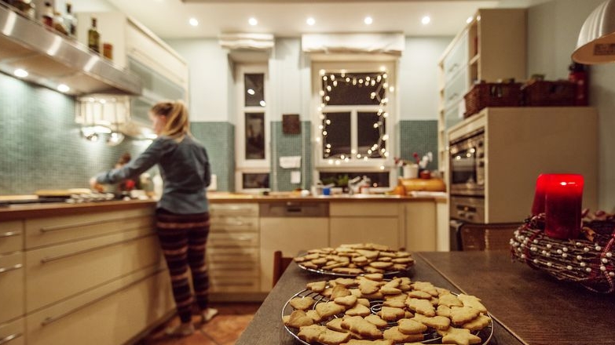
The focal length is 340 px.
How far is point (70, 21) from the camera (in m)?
2.240
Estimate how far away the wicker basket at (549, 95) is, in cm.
206.1
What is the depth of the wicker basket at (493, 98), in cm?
214.8
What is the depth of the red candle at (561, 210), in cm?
69.5
